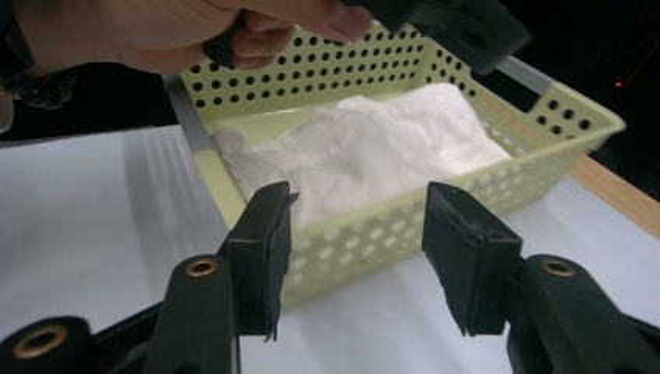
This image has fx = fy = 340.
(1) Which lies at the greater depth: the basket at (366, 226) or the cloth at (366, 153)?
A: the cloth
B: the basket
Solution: A
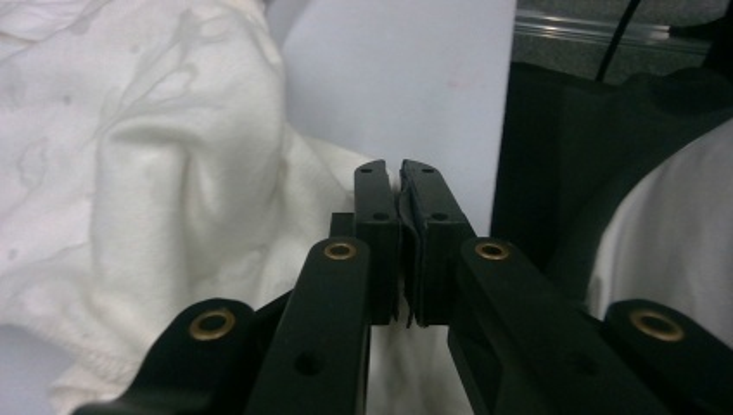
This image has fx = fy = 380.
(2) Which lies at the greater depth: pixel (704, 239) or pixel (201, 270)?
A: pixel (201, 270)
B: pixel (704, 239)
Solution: B
